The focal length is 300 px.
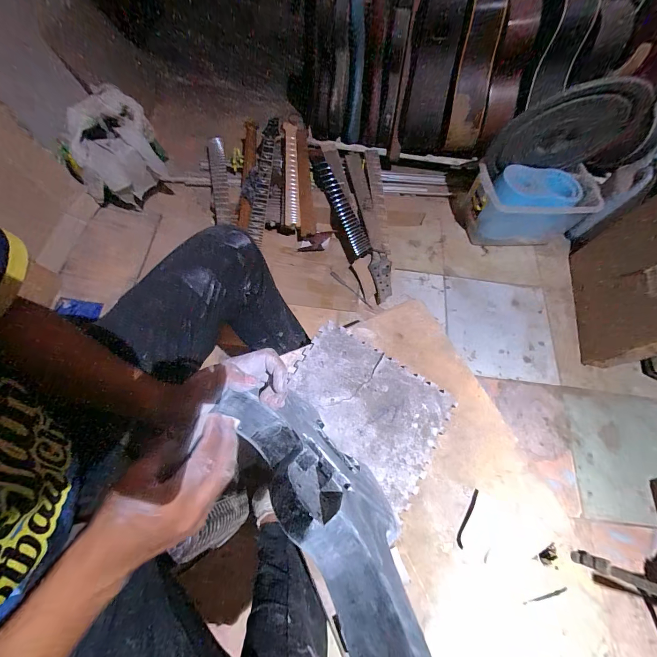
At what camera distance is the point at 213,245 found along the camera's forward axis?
47.7cm

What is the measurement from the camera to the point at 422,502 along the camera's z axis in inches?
20.87

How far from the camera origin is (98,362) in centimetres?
35.9

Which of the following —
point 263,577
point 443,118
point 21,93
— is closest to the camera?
point 263,577

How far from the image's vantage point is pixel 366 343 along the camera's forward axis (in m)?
0.634

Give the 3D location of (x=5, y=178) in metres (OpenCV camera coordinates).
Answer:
(-1.036, -0.482, 0.972)

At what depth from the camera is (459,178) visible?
52.61 inches

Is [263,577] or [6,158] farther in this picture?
[6,158]

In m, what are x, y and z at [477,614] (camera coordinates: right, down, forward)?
(0.397, 0.760, 0.805)

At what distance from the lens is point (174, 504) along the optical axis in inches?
9.83

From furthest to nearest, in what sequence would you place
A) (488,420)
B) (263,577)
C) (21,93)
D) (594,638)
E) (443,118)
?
(443,118) > (21,93) > (594,638) > (488,420) > (263,577)

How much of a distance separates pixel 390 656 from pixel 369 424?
1.290ft

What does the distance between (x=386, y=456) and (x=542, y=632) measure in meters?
0.757

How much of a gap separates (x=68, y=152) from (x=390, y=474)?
1.349m

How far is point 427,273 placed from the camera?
119.4 centimetres

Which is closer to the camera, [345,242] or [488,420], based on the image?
[488,420]

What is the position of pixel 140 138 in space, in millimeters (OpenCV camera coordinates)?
(-644, -649, 1037)

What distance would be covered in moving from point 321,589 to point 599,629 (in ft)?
2.895

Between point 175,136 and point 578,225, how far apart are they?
168.5 cm

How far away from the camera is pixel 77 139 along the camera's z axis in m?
0.978

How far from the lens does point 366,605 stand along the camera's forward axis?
21.1cm

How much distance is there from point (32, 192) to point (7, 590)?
1.251 meters

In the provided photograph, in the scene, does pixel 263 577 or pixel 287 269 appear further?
pixel 287 269
